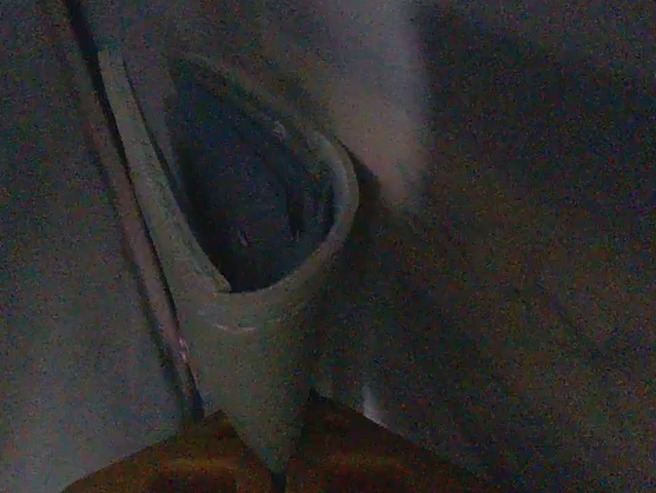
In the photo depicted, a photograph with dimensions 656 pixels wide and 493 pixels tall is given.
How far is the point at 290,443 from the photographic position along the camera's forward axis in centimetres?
7.5

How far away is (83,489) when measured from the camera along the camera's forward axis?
6.3 cm

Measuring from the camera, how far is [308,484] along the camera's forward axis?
66mm

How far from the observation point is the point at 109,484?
6.4cm

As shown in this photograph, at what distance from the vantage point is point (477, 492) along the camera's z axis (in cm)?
6.6

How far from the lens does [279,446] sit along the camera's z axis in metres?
0.07

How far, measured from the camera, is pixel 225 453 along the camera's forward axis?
0.238ft

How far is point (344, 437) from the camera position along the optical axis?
0.08 m
